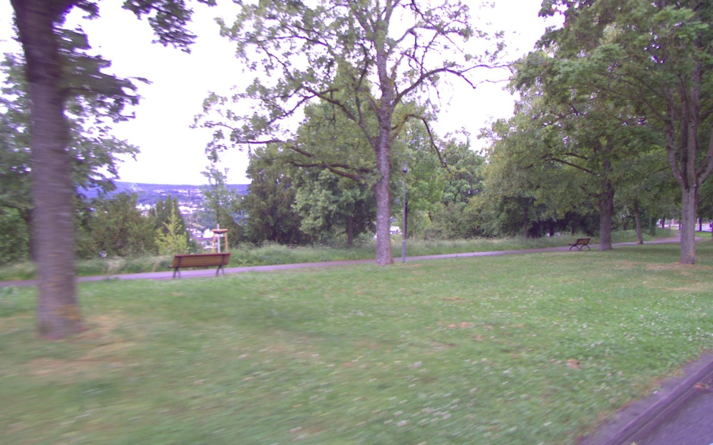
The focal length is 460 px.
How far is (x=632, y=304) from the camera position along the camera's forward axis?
7.36 metres

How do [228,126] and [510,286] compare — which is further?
[228,126]

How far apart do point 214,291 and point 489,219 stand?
2050 inches

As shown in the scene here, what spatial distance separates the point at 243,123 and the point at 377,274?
7402mm

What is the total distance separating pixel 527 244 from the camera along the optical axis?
1266 inches

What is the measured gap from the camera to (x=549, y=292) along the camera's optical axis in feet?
28.3

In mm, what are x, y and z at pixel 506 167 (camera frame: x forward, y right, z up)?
(25459, 8204, 2908)

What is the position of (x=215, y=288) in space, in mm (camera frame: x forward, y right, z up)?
(8537, -2619, -1182)

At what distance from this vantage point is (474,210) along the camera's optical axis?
56411mm

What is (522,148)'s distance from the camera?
24764mm

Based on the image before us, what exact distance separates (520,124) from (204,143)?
50.8ft

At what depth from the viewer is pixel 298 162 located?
16357mm

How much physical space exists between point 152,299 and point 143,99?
148 inches

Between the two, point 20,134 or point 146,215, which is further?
point 146,215

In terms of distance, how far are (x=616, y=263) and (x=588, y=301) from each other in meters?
6.92

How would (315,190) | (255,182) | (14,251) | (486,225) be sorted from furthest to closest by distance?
1. (486,225)
2. (255,182)
3. (315,190)
4. (14,251)

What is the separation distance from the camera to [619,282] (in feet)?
33.4

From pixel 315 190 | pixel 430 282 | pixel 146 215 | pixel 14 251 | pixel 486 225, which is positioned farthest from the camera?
pixel 486 225

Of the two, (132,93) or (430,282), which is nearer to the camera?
(132,93)

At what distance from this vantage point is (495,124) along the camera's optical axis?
23.9 m

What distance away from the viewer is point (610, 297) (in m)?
8.00

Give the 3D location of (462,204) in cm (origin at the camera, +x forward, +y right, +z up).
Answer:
(5970, 1359, 222)

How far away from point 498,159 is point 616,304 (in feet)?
77.6
